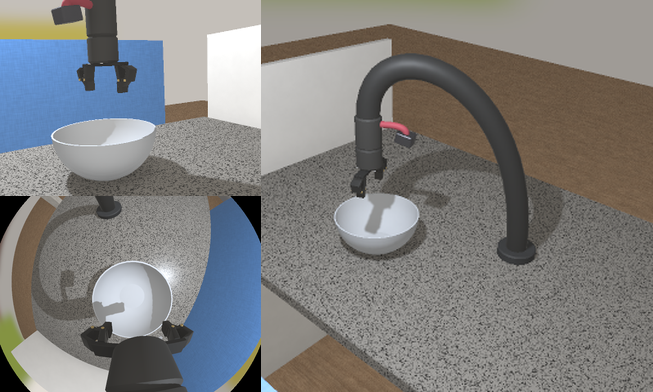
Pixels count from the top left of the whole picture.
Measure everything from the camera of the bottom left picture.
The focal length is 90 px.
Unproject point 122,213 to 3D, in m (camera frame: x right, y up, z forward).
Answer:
(-0.029, 0.278, 0.210)

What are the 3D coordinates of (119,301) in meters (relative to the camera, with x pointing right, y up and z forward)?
(-0.034, -0.025, 0.270)

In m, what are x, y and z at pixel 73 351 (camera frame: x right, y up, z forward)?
(-0.315, -0.322, 0.337)

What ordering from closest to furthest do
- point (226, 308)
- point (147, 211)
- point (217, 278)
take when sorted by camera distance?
point (147, 211) < point (226, 308) < point (217, 278)

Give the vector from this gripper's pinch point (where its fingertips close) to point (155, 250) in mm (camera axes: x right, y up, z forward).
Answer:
(68, 186, 115)

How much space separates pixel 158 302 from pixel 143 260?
133mm

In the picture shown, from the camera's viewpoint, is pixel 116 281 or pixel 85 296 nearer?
pixel 116 281

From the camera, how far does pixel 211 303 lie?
15.19 inches

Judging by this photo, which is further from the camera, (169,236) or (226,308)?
(226,308)

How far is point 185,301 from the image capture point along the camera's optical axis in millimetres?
278

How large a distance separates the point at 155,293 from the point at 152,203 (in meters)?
0.350

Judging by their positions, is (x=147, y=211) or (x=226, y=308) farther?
(x=226, y=308)

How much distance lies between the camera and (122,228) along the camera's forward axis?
22.5cm

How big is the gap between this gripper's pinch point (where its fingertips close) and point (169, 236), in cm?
29.0

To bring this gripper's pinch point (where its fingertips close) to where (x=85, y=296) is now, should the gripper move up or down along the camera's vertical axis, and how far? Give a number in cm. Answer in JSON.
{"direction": "up", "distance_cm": 4.1}

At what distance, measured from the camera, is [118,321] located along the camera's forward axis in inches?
9.87

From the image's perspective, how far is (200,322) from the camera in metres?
0.428

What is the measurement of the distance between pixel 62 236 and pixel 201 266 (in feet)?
1.845

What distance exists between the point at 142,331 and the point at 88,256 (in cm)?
28.1

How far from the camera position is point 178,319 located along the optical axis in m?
0.293

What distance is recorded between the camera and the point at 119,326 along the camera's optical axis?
0.239 meters

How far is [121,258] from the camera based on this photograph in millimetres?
247

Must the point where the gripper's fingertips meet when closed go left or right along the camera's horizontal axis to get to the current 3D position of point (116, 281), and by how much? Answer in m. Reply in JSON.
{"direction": "left", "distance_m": 0.050}

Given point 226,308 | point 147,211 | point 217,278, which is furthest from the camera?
point 217,278

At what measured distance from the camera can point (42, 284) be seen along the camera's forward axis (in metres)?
0.258

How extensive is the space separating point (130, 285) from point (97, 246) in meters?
0.165

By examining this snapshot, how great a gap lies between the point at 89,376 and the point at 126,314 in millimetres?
461
